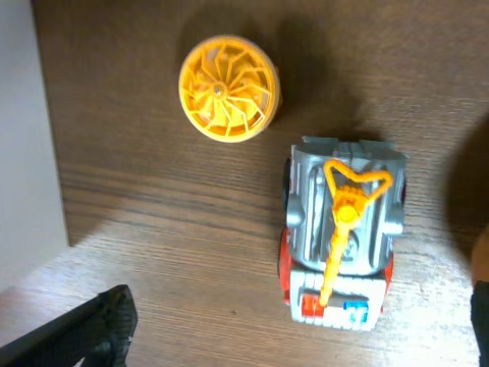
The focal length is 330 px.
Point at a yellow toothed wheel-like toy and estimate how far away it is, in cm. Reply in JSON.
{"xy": [228, 72], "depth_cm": 16.4}
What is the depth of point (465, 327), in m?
0.216
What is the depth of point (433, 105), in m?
0.181
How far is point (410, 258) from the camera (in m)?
0.207
